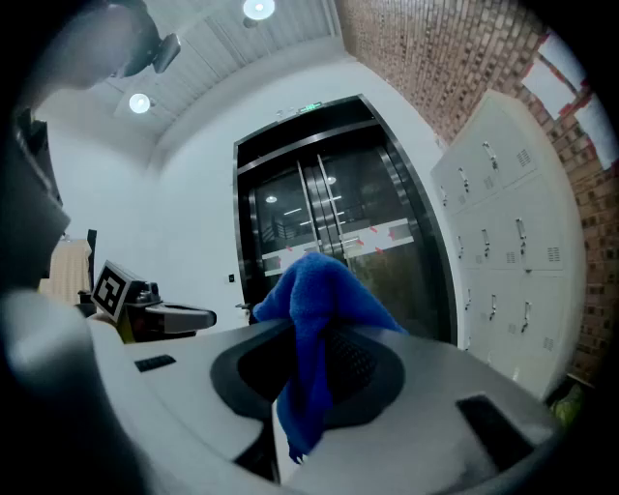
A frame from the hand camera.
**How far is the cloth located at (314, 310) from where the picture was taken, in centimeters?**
Approx. 9 centimeters

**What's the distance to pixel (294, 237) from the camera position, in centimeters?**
Approx. 158 centimeters

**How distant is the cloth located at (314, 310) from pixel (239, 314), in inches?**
Approx. 70 inches

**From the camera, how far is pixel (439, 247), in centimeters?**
Approx. 99 centimeters

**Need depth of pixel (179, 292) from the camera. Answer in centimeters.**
Approx. 184 centimeters

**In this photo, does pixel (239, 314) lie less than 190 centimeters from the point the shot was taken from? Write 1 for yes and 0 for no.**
1

